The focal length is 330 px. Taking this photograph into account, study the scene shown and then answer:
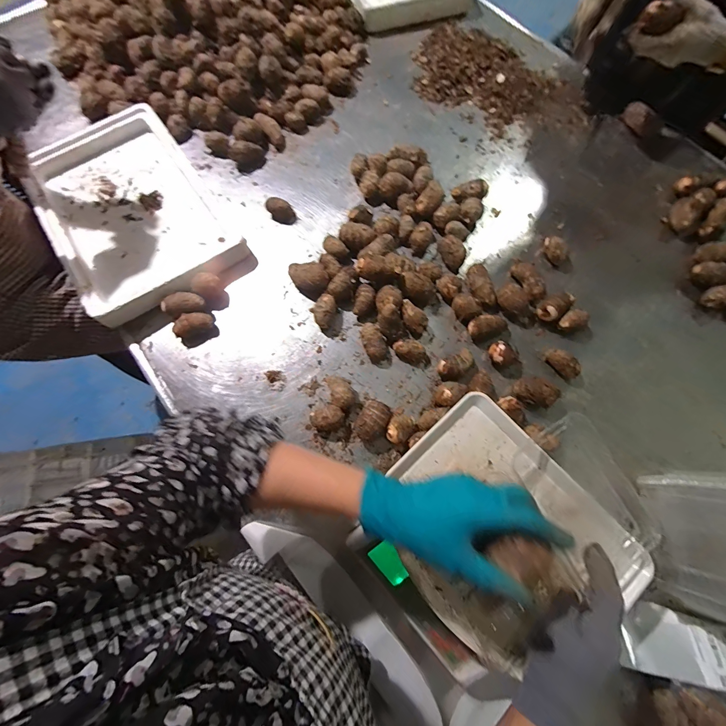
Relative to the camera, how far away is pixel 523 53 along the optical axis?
2.620 ft

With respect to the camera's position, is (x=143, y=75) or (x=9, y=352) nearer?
(x=9, y=352)

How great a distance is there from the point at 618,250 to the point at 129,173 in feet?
3.335

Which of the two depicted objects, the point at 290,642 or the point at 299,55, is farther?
the point at 299,55

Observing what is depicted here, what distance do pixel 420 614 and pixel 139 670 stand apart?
15.55 inches

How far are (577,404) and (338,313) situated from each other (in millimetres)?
452

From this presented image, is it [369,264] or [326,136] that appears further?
[326,136]

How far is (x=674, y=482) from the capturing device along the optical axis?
45.9 centimetres

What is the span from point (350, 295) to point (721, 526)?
0.590 metres

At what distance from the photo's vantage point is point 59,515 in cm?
20.7

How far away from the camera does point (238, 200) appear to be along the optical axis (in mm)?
717

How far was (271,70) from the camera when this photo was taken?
721 mm

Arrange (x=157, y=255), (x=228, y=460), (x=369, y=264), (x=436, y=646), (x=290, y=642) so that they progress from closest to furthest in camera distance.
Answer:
(x=290, y=642), (x=228, y=460), (x=436, y=646), (x=369, y=264), (x=157, y=255)

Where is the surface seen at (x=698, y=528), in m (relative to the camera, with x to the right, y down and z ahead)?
(0.429, 0.212, 0.425)

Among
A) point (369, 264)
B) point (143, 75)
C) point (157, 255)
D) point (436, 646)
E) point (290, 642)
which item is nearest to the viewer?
point (290, 642)

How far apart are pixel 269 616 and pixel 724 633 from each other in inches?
23.10

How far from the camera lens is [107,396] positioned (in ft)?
4.638

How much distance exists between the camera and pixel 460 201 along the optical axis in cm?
66.7

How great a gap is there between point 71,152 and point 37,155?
0.059 m

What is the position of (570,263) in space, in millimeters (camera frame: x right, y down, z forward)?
(409, -196, 655)

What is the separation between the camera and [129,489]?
0.250 meters

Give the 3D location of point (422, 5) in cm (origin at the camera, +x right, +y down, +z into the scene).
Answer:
(14.4, -86.4, 80.2)

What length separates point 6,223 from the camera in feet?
1.887
